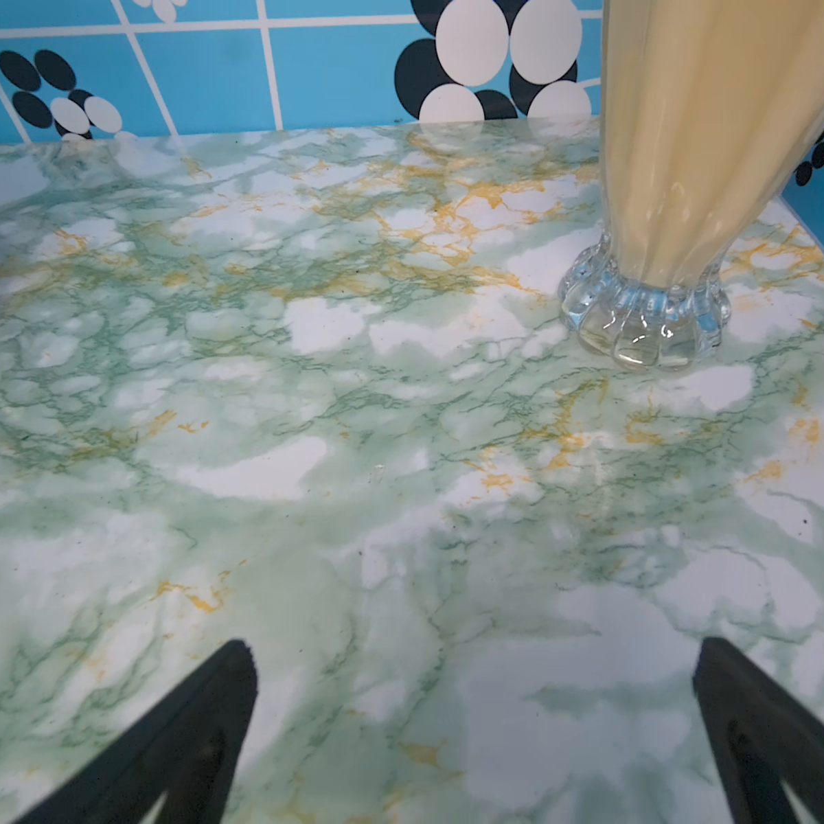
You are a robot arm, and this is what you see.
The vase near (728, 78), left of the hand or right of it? Right
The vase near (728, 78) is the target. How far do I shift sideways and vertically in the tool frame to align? Right 3.3 inches, up 4.3 inches
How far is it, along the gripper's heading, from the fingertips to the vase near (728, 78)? 4.5 inches
